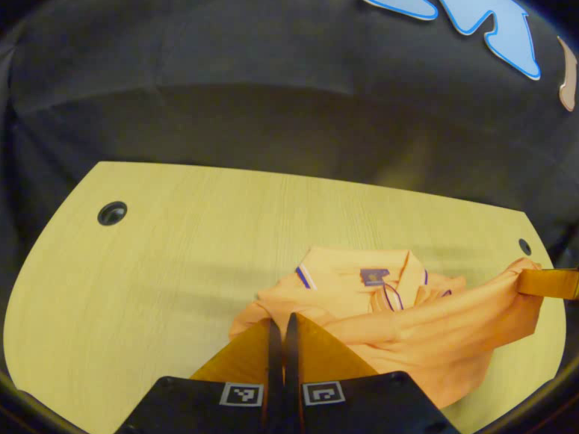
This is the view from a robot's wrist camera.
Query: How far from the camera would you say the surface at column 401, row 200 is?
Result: 0.444 m
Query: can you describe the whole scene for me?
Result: an orange collared shirt lies crumpled on a pale wooden table, with one part of it pulled up by an orange gripper tip at the right. another gripper with orange fingers and black-and-white square markers is in the foreground. behind the table hangs a dark cloth, with some blue cutout shapes at the top.
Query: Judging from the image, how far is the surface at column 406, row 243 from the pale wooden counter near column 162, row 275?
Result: 0.373 m
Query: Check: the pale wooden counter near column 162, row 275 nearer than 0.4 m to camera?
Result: yes
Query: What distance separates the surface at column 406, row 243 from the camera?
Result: 0.363 m
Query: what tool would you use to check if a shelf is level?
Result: a spirit level
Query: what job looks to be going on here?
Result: handling or folding a shirt
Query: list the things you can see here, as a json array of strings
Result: ["orange collared shirt", "pale wooden table", "gripper with orange fingers and square markers", "second orange gripper tip at the right edge", "black cloth backdrop", "blue cutout shapes", "pale pinkish cutout shape", "round black holes in the tabletop"]
